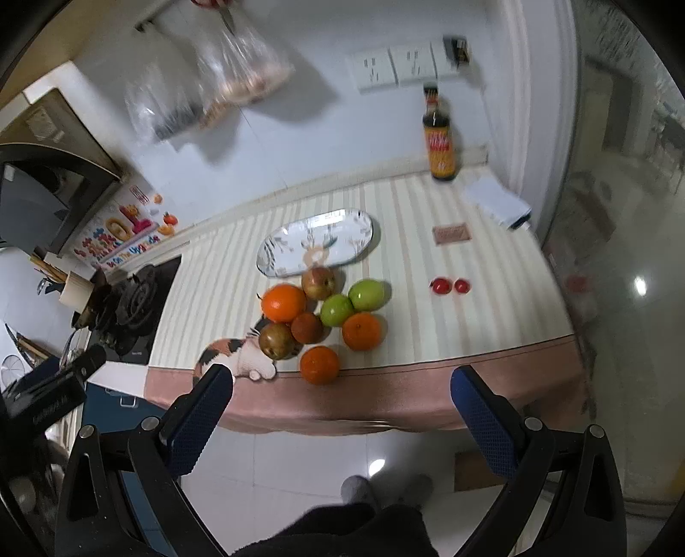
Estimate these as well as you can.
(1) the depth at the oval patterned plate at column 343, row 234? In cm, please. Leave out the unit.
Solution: 57.7
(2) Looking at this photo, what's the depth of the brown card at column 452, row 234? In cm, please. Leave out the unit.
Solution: 49.3
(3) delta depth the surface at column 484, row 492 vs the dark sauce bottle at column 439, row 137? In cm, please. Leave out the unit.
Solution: 25.5
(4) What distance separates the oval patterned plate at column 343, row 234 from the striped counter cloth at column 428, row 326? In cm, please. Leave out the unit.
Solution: 28.0
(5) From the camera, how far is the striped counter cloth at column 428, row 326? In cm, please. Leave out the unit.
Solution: 41.7
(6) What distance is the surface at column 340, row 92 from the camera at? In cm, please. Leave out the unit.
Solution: 45.4
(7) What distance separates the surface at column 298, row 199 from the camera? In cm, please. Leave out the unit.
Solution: 70.9
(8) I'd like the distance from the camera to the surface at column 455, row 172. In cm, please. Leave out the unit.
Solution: 58.0
